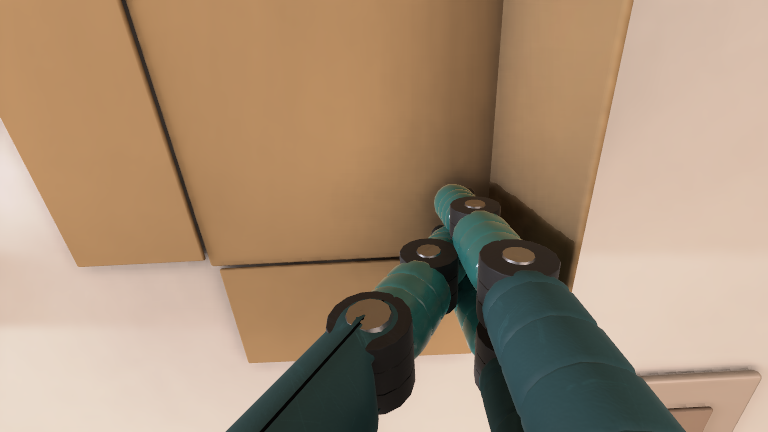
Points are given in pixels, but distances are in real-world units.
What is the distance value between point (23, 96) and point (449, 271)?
166mm

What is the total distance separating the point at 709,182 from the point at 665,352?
0.099 m

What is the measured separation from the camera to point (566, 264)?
0.084 m

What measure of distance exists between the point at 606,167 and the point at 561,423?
0.417 feet

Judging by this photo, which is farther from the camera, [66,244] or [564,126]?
[66,244]

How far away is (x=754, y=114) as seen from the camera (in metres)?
0.128

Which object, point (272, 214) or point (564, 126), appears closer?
point (564, 126)

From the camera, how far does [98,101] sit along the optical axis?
12.1 centimetres

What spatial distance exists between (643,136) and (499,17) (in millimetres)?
77

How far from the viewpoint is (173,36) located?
115 mm

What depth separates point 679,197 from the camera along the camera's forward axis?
14.3 cm

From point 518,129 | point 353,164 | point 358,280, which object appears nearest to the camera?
point 518,129

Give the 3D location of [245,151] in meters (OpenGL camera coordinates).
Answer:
(-0.056, 0.026, -0.131)

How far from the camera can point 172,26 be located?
114 millimetres

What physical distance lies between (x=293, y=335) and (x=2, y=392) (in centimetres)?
18.5

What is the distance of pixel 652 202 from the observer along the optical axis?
5.65 inches

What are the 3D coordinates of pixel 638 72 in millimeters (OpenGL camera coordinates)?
(95, 54, -122)

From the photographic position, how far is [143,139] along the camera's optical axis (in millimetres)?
127

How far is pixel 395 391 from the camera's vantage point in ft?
0.240

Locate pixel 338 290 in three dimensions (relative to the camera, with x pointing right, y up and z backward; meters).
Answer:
(-0.022, -0.036, -0.156)

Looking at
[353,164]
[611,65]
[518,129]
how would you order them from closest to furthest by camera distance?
[611,65] → [518,129] → [353,164]

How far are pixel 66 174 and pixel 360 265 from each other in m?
0.126

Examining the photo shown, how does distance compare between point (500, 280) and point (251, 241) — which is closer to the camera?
point (500, 280)
